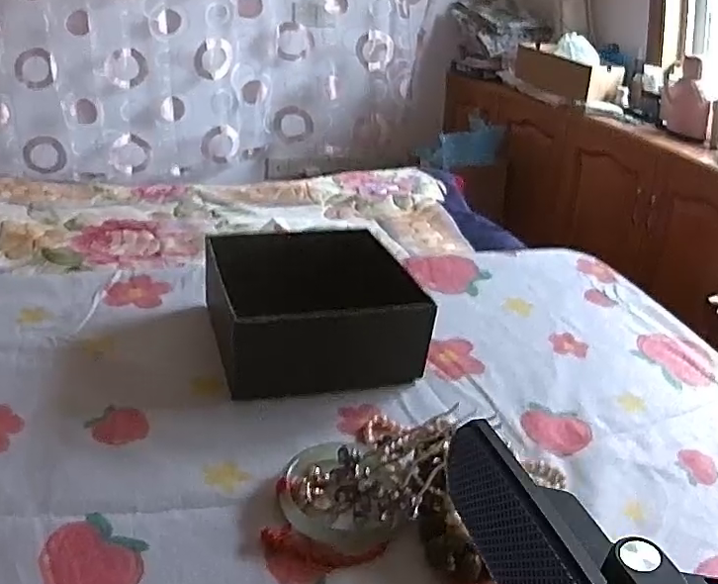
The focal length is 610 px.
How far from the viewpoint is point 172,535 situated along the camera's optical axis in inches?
10.37

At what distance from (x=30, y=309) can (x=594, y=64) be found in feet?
6.01

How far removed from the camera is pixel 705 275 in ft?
4.56

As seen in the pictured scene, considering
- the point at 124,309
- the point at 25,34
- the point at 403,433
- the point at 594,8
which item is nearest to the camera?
the point at 403,433

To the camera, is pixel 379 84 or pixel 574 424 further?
pixel 379 84

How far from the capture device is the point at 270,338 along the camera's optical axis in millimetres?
341

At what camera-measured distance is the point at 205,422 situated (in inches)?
13.39

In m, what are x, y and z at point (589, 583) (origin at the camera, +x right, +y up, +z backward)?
(0.034, -0.039, -0.073)

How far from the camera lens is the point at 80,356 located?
1.237 ft

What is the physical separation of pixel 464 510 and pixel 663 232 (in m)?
1.64

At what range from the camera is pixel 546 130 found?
6.315 ft

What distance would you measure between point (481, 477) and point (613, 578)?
0.04m

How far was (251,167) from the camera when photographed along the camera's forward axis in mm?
2282

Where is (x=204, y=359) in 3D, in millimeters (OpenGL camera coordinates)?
(-102, -46, -395)

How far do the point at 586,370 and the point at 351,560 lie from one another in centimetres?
24.9

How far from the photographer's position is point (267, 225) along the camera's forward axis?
123.8cm

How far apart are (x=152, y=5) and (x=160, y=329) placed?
1.85 metres

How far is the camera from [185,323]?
0.43m

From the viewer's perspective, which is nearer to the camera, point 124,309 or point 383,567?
point 383,567

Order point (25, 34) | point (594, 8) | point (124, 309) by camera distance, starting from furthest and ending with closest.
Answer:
point (594, 8) → point (25, 34) → point (124, 309)

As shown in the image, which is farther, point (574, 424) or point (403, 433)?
point (574, 424)

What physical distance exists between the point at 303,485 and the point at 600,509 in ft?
0.56

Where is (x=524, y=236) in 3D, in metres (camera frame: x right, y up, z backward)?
(0.588, 0.185, -2.078)
